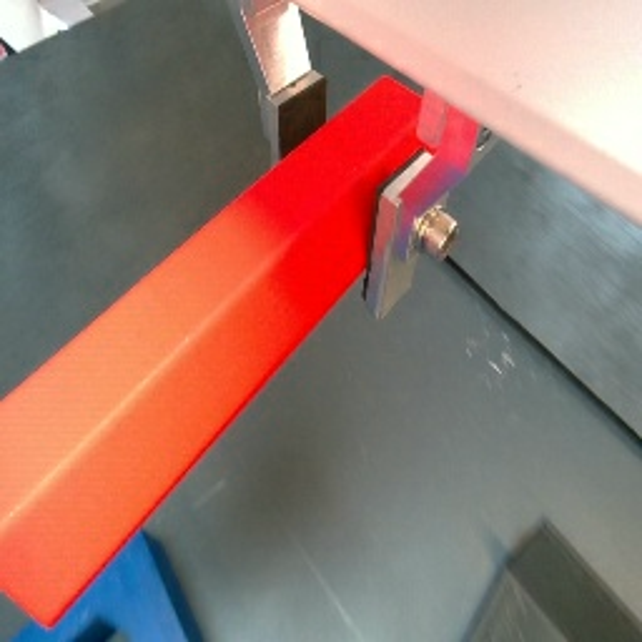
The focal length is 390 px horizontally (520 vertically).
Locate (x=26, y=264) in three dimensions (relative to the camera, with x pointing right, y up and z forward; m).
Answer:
(-0.193, 0.030, 0.262)

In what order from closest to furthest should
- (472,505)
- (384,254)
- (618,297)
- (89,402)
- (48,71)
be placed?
(89,402) < (384,254) < (48,71) < (472,505) < (618,297)

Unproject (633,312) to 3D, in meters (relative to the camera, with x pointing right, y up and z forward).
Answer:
(0.267, 0.007, 0.324)

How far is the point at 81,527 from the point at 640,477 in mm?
402

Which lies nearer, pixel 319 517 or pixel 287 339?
pixel 287 339

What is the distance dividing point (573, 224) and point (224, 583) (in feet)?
1.189

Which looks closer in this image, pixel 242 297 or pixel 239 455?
pixel 242 297

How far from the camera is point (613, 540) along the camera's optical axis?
11.82 inches

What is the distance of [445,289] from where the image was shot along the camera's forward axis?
1.279 ft

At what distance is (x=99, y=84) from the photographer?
0.899ft

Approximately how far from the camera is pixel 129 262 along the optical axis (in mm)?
297

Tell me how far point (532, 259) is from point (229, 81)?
293mm

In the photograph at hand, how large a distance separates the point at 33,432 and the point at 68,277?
222 mm

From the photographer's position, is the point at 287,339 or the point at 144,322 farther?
the point at 287,339

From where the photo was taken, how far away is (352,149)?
0.133m

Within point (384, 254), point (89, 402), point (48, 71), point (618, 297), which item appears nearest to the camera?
point (89, 402)

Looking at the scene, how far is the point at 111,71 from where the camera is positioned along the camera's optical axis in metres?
0.277

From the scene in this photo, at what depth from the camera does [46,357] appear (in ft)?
0.898

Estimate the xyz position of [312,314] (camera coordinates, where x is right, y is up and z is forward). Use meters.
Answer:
(0.000, 0.002, 0.129)

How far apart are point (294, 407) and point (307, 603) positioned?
0.368 feet

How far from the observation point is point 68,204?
10.69 inches

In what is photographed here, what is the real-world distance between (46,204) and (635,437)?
1.584 feet

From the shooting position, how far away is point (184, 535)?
11.45 inches
